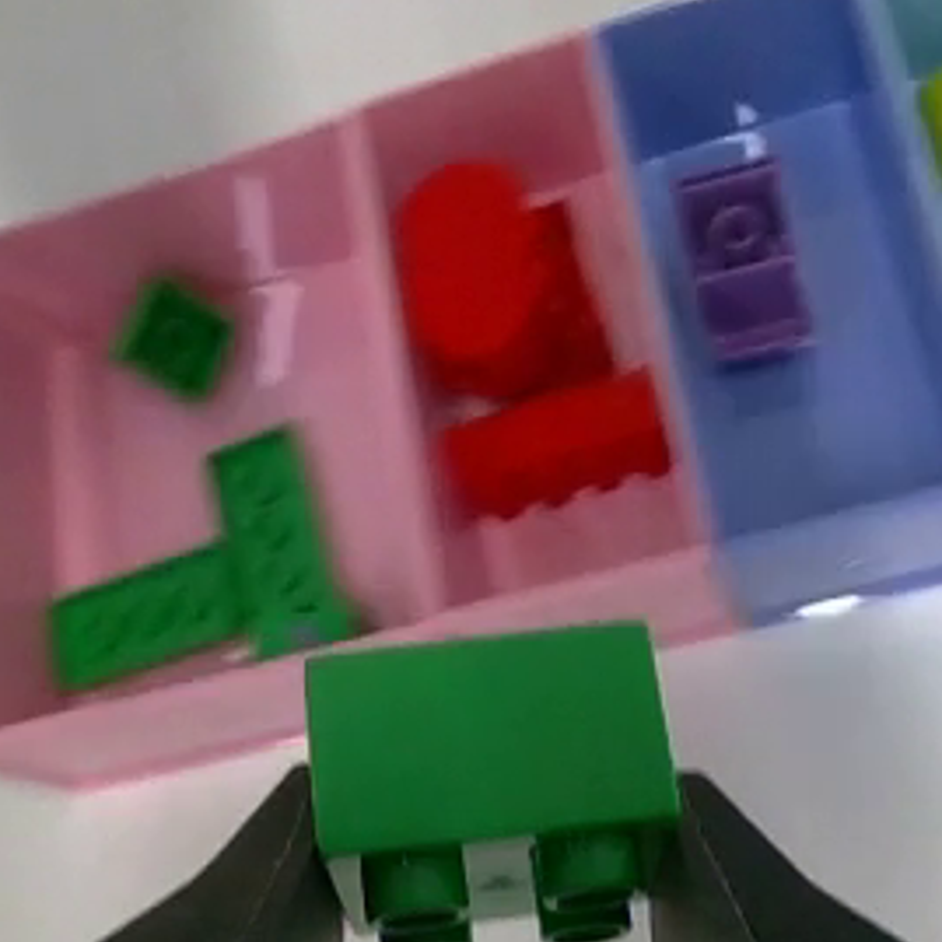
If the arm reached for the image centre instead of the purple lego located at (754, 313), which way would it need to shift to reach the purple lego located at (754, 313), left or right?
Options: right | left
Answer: right
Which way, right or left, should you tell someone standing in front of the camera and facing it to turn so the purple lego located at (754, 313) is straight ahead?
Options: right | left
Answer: left
